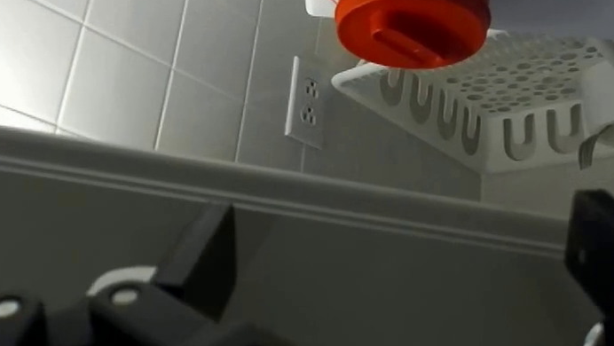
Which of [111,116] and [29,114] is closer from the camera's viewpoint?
[29,114]

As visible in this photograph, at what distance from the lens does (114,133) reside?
2.134 ft

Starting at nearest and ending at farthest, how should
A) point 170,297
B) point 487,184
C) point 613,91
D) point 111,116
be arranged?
point 170,297
point 111,116
point 613,91
point 487,184

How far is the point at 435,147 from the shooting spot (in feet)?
3.473

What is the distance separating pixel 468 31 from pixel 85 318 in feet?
1.400

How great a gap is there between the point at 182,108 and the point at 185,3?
0.126 metres

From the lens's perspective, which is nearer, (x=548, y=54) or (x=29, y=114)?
(x=29, y=114)

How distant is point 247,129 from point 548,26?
1.173ft

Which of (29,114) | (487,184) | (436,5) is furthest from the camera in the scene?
(487,184)

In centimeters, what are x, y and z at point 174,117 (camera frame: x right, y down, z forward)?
(-14.6, -6.1, 70.5)

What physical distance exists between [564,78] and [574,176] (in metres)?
0.161

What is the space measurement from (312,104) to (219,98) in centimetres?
15.4

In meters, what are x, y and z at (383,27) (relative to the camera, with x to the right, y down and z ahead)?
(0.057, -0.109, 0.486)

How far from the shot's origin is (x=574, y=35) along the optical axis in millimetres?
581

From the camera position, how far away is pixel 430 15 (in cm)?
47.8

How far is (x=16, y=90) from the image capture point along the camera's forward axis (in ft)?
1.918

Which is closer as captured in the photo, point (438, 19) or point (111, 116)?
point (438, 19)

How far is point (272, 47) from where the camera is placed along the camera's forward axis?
82.2 centimetres

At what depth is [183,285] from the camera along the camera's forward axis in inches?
4.61

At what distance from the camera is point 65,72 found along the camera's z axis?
0.620 m

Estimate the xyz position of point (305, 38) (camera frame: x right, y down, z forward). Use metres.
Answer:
(-0.002, -0.181, 0.867)

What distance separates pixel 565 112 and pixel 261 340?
1.078 metres

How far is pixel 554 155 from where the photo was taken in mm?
1084
